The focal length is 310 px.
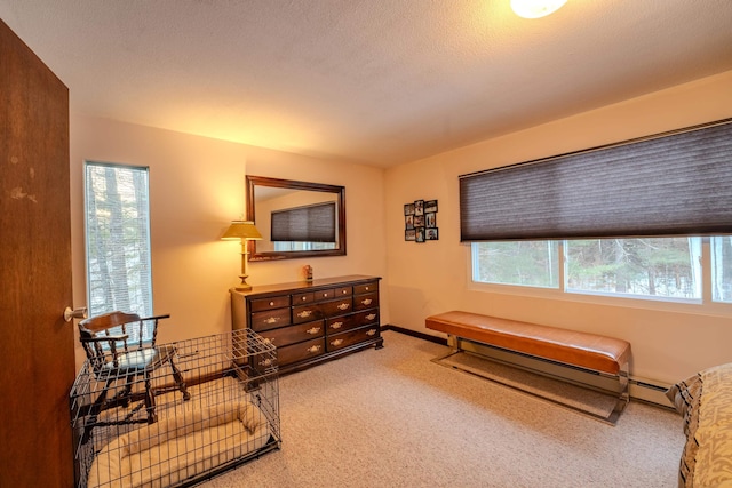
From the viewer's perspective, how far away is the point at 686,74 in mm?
2057

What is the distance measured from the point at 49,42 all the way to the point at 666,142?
12.8 ft

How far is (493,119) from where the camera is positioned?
275 centimetres

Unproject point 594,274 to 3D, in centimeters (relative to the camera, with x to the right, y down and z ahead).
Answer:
(203, 27, 271)

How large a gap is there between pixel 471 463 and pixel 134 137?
351cm

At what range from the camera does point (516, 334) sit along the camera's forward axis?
2650mm

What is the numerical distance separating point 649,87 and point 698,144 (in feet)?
1.71

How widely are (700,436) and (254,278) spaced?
327 cm

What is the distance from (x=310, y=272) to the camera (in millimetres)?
3600

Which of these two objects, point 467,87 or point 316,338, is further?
point 316,338

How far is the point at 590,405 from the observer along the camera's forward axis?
2338mm

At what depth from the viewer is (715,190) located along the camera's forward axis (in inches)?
80.9

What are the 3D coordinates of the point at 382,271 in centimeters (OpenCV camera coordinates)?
(25, 41, 452)

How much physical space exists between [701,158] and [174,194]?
415 cm

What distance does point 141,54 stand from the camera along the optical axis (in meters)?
1.68

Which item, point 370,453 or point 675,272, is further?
point 675,272

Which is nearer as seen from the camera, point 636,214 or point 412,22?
point 412,22

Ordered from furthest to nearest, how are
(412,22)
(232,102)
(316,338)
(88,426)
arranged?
(316,338)
(232,102)
(88,426)
(412,22)

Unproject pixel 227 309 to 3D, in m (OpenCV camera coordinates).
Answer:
(-1.41, 0.66, 3.10)

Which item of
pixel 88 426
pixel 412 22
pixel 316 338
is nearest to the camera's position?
pixel 412 22

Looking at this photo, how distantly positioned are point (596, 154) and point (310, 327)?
9.95 ft

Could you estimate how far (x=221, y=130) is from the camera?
2863 mm

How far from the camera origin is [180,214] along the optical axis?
2852 mm
